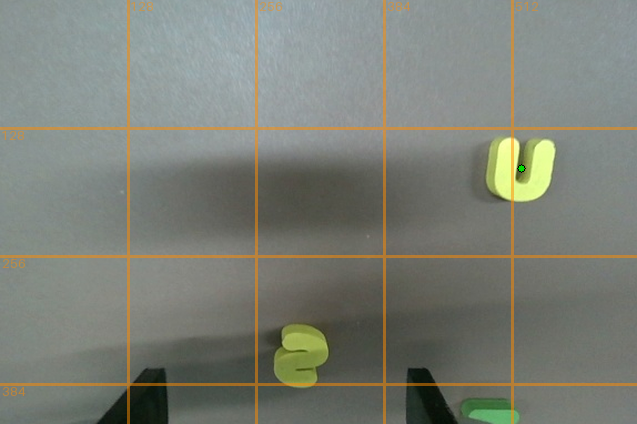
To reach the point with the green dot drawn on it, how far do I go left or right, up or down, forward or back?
0.093 m to the right, 0.081 m up, 0.013 m forward
